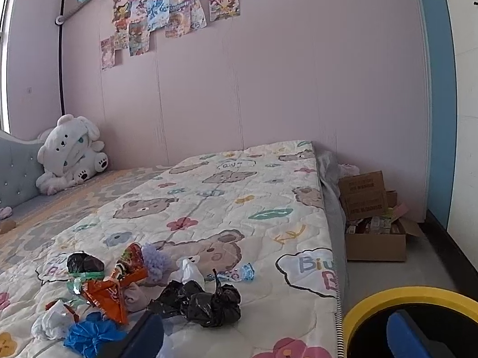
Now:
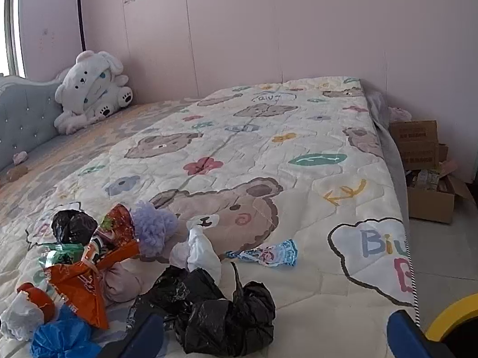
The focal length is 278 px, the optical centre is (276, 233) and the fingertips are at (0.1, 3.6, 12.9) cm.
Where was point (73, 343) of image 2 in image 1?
[105, 330]
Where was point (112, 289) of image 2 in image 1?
[130, 299]
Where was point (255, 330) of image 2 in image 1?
[229, 309]
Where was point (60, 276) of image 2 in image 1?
[94, 288]
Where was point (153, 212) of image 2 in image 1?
[154, 251]
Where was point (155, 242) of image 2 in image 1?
[156, 271]
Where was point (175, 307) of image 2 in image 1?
[177, 303]
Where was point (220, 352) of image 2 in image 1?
[208, 321]
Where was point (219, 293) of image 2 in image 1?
[205, 293]
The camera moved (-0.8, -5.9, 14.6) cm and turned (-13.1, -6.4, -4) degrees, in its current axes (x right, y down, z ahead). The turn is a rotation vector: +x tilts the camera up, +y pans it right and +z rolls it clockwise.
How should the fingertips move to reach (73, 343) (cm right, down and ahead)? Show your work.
In image 1: (105, 330)
Lens distortion: too large to triangulate
Depth: about 18.2 cm
Right of the camera: about -18.0 cm
Down from the camera: about 9.8 cm
Offset = (right, down, depth) - fingertips = (-18.0, 9.8, 18.2) - (0.1, 3.6, 12.9) = (-18.1, 6.2, 5.3) cm
Would the fingertips close on that exact spot? no
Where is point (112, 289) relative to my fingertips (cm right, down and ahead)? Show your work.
In image 1: (130, 299)
Lens distortion: noticeable, but triangulation still works here
Corrected for the turn = (130, 299) rotated by (13.1, 6.4, 4) degrees = (169, 224)
Disparity in y = 224 - 289 = -65 px
Pixels from centre = 224 - 233 = -9 px
Depth = (focal length * move down - pixels from centre * move ahead) / disparity = (278 * (-5.9) - (-9) * 14.6) / (-65) = (-1640.2 - (-131.4)) / (-65) = -1508.8 / (-65) = 23.2 cm
Right of the camera: about -15.9 cm
Down from the camera: about 5.5 cm
Offset = (right, down, depth) - fingertips = (-15.9, 5.5, 23.2) - (0.1, 3.6, 12.9) = (-16.0, 1.9, 10.3) cm
Would the fingertips close on that exact spot? no
